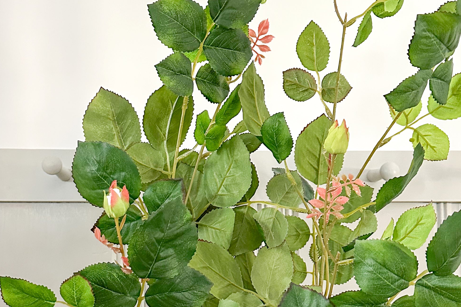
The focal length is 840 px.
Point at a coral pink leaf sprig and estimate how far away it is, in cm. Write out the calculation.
Position in the image: (334, 197)
Endpoints: (310, 217), (356, 179)
Size in the image = sqrt((356 - 310)^2 + (217 - 179)^2) = 60 px
True size ≈ 4.8 cm
Depth = focal length * true size / size in the image = 840 * 4.8 / 60 = 67.2 cm
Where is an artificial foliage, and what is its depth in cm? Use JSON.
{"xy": [258, 257], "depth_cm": 69.5}
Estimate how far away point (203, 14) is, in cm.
67.3
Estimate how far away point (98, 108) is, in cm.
72.1
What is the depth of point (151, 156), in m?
0.736
